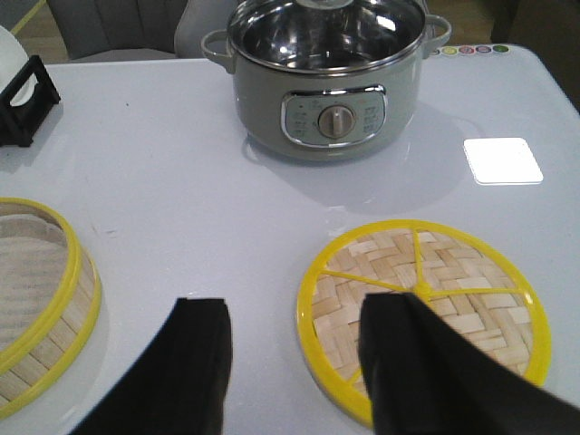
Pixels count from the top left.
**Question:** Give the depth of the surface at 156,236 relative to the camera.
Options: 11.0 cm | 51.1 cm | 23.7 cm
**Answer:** 51.1 cm

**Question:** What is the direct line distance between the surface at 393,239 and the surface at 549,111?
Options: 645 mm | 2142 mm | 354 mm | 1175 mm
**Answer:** 354 mm

